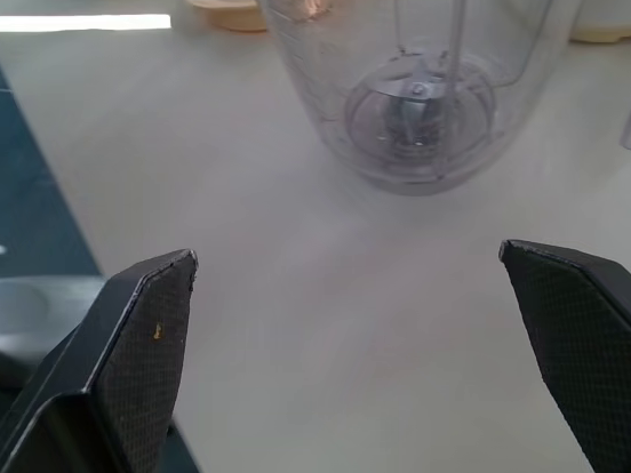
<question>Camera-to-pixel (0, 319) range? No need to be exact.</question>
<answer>328 millimeters</answer>
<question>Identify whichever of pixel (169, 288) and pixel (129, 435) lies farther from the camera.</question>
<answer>pixel (169, 288)</answer>
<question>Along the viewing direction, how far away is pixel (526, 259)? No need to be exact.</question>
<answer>94 millimeters</answer>
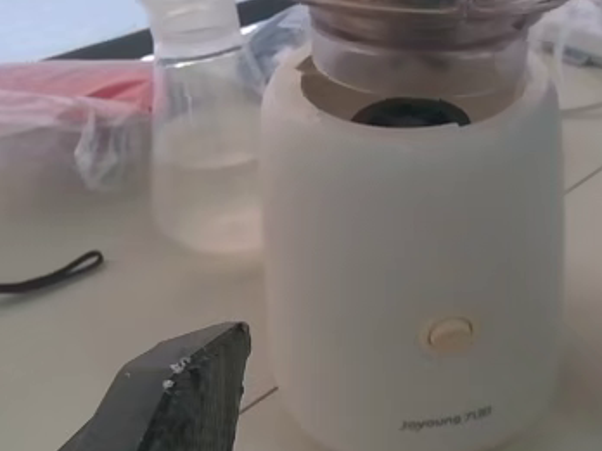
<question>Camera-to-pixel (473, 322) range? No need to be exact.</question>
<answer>243 millimeters</answer>
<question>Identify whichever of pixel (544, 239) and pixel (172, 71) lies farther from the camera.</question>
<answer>pixel (172, 71)</answer>
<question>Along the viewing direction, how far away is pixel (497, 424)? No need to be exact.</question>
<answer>270 millimeters</answer>
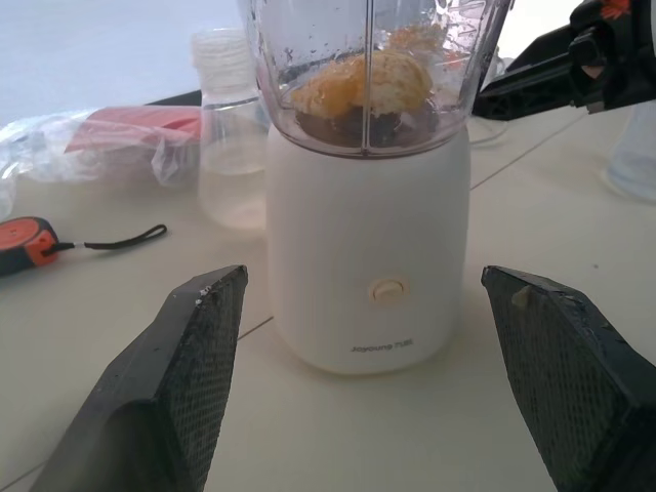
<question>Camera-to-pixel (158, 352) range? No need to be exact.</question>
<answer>61 millimeters</answer>
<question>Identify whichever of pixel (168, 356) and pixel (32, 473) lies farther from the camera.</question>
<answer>pixel (32, 473)</answer>
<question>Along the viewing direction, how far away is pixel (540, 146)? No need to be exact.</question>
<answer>499 millimeters</answer>
